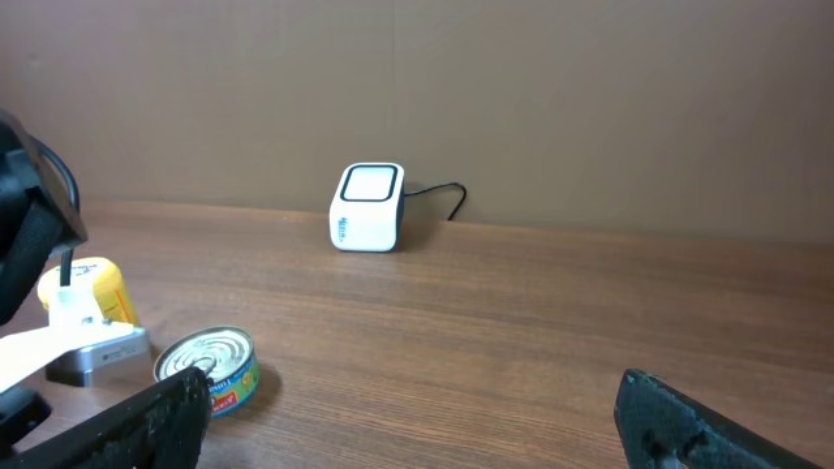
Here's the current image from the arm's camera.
- the tin can at 215,349 distance from fingertips (centimeters): 30.5
